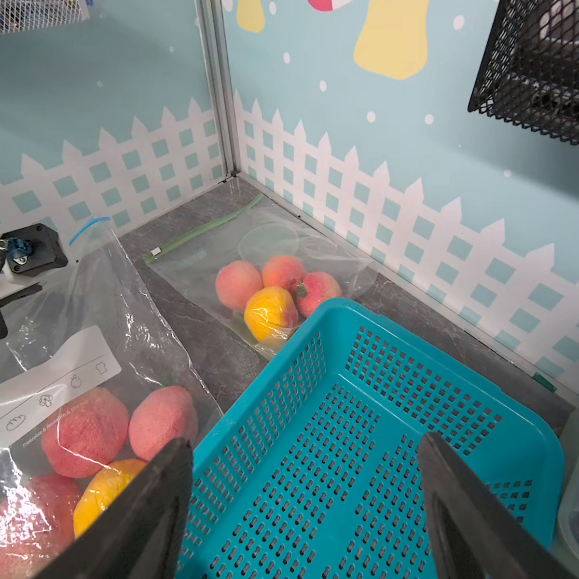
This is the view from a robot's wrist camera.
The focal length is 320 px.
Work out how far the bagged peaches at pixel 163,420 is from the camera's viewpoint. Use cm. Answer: 34.7cm from the camera.
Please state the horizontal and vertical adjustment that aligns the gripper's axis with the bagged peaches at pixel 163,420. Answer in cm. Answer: Shift 15.1cm to the left and 19.3cm down.
